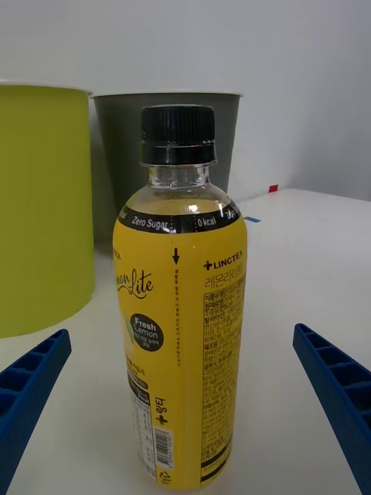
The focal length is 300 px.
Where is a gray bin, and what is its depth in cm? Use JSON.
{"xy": [119, 121], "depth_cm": 35.2}
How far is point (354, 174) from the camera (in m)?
1.137
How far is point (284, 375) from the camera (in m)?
0.257
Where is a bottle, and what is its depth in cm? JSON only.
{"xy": [179, 258], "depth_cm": 11.6}
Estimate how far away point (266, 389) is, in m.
0.243
